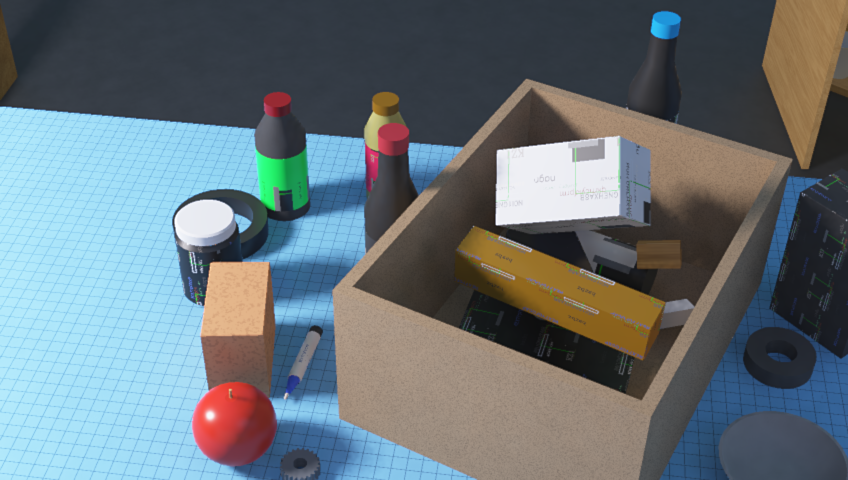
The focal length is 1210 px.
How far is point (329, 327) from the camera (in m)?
1.28
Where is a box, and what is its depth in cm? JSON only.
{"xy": [239, 325], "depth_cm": 115.6}
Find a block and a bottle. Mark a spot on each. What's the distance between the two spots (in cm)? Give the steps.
Block: at (659, 254), depth ≈ 125.3 cm
Bottle: at (282, 160), depth ≈ 136.1 cm
Offset across the image ≈ 41.6 cm
Depth offset = 136.1 − 125.3 = 10.8 cm
Total distance = √(offset across the image² + depth offset²) = √(41.6² + 10.8²) = 43.0 cm
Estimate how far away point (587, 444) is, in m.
1.02
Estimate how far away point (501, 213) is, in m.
1.18
